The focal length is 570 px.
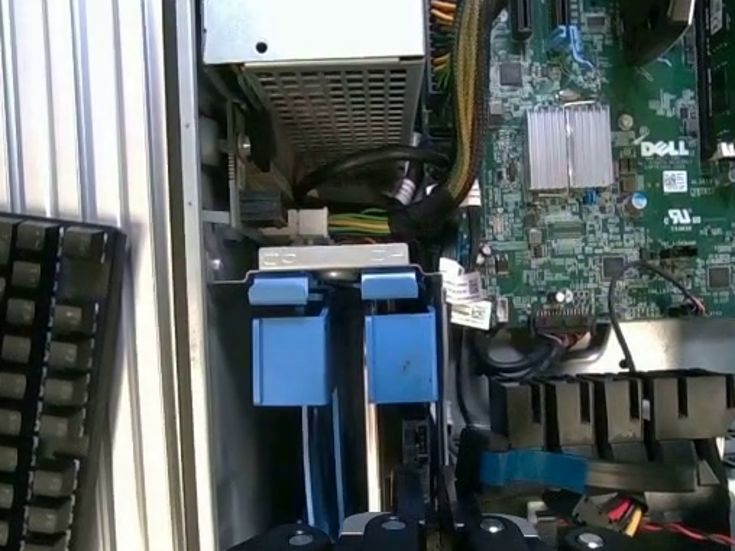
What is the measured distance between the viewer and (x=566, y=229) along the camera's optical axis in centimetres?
30.8

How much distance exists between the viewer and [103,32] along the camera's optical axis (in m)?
0.343

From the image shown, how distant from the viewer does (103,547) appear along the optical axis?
1.084 feet

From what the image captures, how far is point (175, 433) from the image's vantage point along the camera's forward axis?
13.28 inches

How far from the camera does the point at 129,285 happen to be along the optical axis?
33.5cm

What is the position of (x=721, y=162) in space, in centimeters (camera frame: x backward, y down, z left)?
(-30.7, -6.2, -19.4)

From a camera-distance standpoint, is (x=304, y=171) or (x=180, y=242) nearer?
(x=180, y=242)

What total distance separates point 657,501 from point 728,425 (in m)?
0.044

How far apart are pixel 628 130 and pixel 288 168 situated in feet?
0.631

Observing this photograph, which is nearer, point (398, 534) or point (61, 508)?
point (398, 534)

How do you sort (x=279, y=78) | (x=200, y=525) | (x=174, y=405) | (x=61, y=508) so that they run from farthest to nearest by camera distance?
(x=174, y=405)
(x=61, y=508)
(x=279, y=78)
(x=200, y=525)

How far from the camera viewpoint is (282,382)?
0.554 feet

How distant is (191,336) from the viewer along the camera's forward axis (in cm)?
15.6

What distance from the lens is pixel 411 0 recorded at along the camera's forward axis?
0.540 ft

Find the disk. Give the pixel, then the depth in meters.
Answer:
(398, 391), 0.168 meters

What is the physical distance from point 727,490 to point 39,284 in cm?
33.8

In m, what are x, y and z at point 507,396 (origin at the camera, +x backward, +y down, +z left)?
(-0.231, 0.050, -0.058)

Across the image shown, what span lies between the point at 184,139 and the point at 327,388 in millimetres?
82
